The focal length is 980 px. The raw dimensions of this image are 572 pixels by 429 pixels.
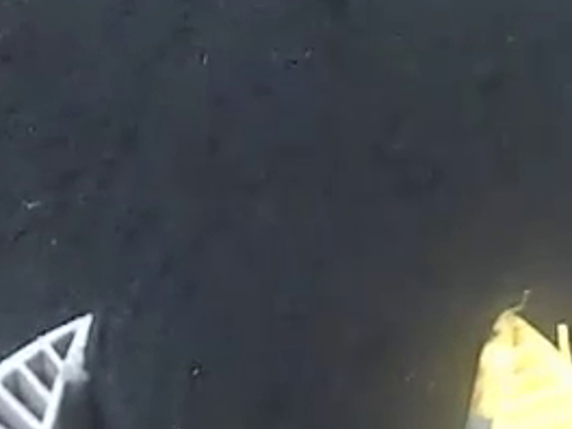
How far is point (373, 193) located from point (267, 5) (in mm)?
67

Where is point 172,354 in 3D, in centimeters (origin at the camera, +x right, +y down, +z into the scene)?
(-2.4, 2.9, 20.5)

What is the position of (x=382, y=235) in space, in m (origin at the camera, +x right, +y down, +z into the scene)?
(0.022, 0.005, 0.232)

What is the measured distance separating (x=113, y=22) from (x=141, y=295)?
8.3 cm

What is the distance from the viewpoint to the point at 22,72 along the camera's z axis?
0.794ft

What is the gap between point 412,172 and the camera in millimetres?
244

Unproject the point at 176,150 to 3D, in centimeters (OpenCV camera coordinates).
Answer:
(-2.6, -1.5, 23.6)

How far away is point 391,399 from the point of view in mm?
208

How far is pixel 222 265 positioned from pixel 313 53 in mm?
72

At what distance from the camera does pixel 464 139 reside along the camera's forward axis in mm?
253

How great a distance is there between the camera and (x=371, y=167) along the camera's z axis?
0.24m

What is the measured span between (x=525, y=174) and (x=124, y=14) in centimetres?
11.1

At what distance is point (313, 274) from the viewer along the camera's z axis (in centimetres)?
22.2

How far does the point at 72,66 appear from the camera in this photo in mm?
246

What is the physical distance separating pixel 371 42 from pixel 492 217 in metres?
0.06

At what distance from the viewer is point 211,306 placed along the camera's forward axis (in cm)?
21.3

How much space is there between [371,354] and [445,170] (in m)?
0.06

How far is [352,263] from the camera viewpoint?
0.23 metres
